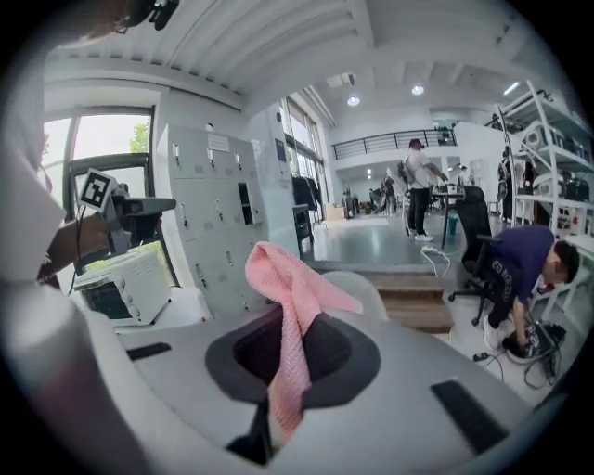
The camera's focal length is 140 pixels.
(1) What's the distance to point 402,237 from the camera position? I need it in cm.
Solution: about 205.5cm
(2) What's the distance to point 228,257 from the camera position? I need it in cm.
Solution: about 113.4cm
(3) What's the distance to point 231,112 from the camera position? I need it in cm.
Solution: about 152.3cm
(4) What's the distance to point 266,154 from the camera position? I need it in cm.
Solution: about 218.0cm
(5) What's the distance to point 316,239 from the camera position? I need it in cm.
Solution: about 292.5cm
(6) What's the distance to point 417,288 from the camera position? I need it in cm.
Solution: about 101.2cm
